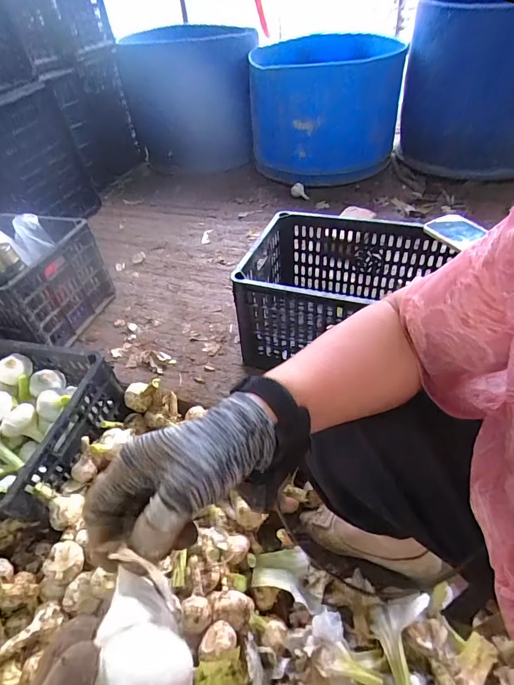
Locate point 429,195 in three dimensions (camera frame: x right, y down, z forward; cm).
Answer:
(57.4, -49.2, 131.3)

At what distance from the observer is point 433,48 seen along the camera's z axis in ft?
3.869

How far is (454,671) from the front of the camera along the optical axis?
54.2 centimetres

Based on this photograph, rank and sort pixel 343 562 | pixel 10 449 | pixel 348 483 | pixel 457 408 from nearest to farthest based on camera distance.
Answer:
pixel 457 408 → pixel 348 483 → pixel 343 562 → pixel 10 449

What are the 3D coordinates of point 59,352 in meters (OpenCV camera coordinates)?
(-0.379, 0.018, 0.754)

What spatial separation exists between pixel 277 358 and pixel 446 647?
54.4 centimetres

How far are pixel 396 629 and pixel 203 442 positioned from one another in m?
0.538

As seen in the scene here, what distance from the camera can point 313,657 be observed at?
0.560 metres

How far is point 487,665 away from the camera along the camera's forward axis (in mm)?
529

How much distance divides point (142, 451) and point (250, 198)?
1279 millimetres

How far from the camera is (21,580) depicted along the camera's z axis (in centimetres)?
57.6

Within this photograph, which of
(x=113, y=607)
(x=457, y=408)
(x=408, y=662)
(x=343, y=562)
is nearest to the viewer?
(x=113, y=607)

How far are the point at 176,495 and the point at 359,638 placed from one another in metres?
0.542

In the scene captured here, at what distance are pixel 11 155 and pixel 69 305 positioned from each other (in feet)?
1.949

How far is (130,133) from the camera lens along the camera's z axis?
5.236 ft

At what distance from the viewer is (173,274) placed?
1137 mm

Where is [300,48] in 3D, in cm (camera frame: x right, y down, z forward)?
(13.3, -89.8, 120.0)

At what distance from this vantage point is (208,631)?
52.0cm

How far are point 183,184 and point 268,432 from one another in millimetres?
1390

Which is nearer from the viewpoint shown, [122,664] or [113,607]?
[122,664]

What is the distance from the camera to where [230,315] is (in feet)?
3.263

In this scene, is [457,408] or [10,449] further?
[10,449]

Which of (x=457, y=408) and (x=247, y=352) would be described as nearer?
(x=457, y=408)
